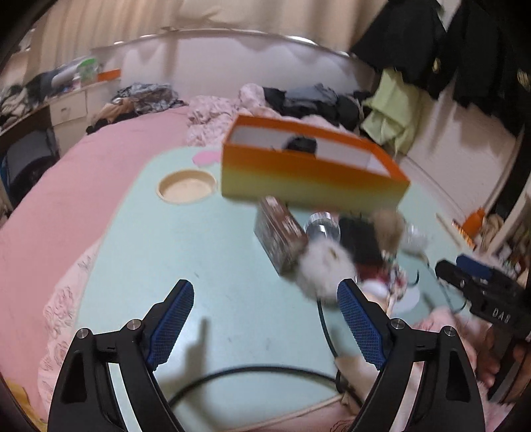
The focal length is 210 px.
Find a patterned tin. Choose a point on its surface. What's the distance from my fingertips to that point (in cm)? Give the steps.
Where the fingertips would meet: at (264, 282), depth ≈ 13.1 cm
Patterned tin: at (280, 233), depth ≈ 15.1 cm
Forward = object depth − fingertip depth = 15.1 − 13.1 = 2.0 cm
Right of the fingertips ≈ 1.2 cm
Down from the fingertips ≈ -3.1 cm
Straight-line distance = √(forward² + right² + down²) = √(2.0² + 1.2² + (-3.1)²) = 3.9 cm
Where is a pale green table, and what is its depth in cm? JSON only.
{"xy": [199, 253], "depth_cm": 17.2}
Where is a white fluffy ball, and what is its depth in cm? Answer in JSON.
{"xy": [324, 266], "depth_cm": 15.0}
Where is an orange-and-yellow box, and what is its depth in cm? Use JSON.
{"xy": [312, 176], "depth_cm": 20.8}
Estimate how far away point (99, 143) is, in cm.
64.4
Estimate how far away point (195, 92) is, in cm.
104.3
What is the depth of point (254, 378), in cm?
10.6
